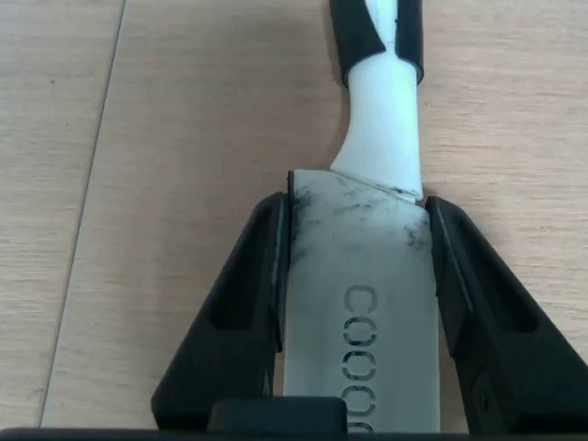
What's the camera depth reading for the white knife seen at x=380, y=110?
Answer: Approximately 13.7 centimetres.
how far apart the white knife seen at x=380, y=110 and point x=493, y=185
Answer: Approximately 5.2 centimetres.
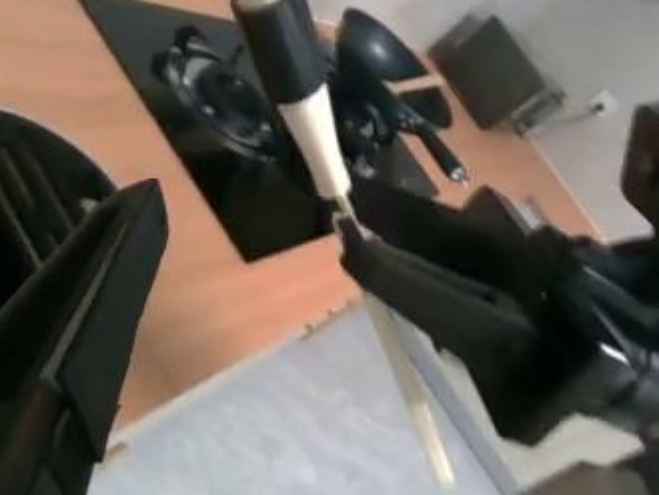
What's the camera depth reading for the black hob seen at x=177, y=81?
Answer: Approximately 82.7 centimetres.
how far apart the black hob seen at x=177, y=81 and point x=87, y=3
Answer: Approximately 14.8 centimetres.
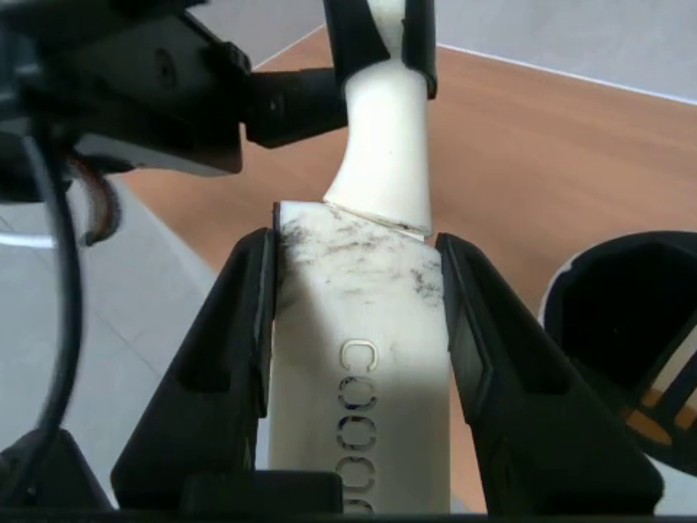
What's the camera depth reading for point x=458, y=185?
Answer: Approximately 65.5 centimetres.
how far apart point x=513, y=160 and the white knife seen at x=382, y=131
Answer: Approximately 57.9 centimetres.
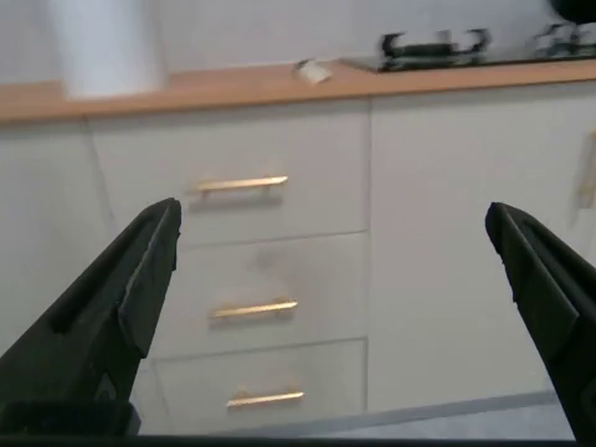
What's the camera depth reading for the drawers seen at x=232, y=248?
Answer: Approximately 67.5 centimetres.
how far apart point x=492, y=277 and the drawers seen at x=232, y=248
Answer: Approximately 49.2 centimetres.
